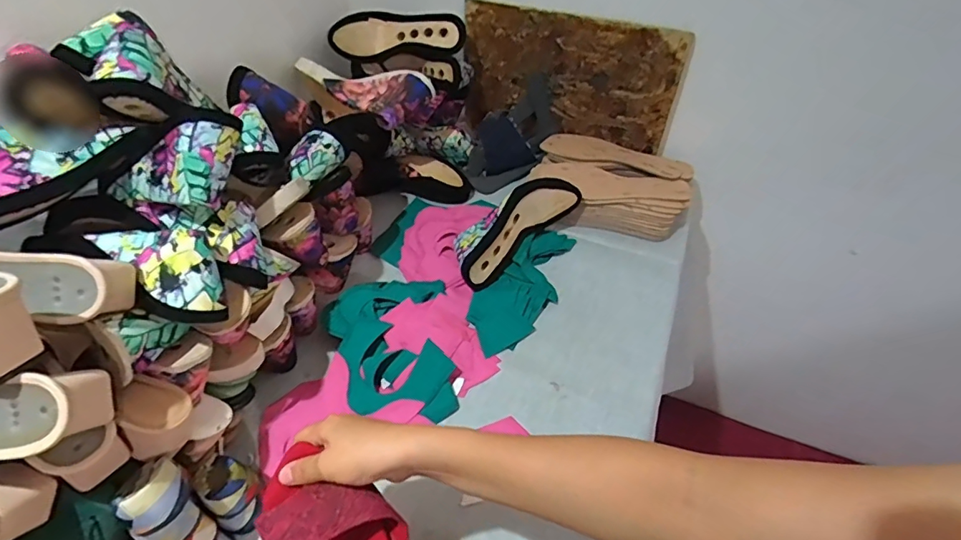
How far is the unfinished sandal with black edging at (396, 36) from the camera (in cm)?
86.2
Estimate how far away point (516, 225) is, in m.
0.73
